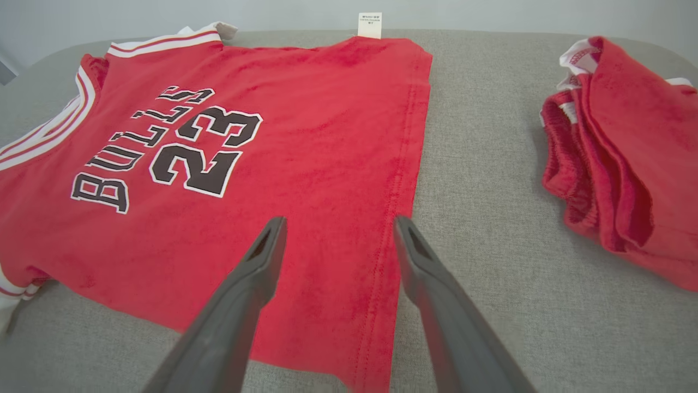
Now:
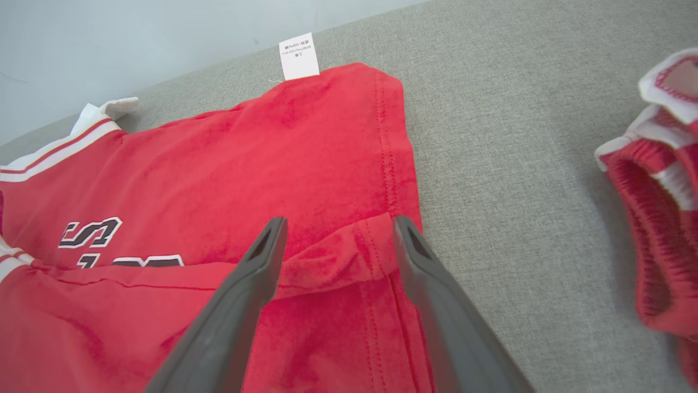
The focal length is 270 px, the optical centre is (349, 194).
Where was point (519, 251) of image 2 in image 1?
[482, 154]
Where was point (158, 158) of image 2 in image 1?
[251, 63]
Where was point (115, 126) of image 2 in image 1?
[219, 38]
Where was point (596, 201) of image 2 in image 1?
[535, 141]
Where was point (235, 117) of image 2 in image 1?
[311, 54]
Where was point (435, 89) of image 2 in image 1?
[452, 70]
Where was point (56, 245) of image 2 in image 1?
[153, 98]
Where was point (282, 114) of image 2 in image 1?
[348, 57]
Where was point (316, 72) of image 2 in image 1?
[378, 37]
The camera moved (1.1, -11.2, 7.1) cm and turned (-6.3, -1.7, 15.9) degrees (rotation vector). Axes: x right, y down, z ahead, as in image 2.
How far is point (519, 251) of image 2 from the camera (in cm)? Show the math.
In image 1: (482, 154)
Lens distortion: small
With the camera's turn undone = (482, 154) rotated by (6.3, 1.7, -15.9) degrees = (475, 84)
Disparity in y = 84 - 251 = -167 px
Pixels from centre = 84 - 194 = -110 px
Depth = (focal length * move down - pixels from centre * move ahead) / disparity = (270 * (-11.2) - (-110) * 7.1) / (-167) = (-3024 - (-781)) / (-167) = -2243 / (-167) = 13.4 cm
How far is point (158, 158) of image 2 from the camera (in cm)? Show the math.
In image 1: (251, 63)
Lens distortion: small
With the camera's turn undone = (251, 63) rotated by (6.3, 1.7, -15.9) degrees = (217, 60)
Disparity in y = 60 - 158 = -98 px
Pixels from centre = 60 - 194 = -134 px
Depth = (focal length * move down - pixels from centre * move ahead) / disparity = (270 * (-11.2) - (-134) * 7.1) / (-98) = (-3024 - (-951.4)) / (-98) = -2072.6 / (-98) = 21.1 cm
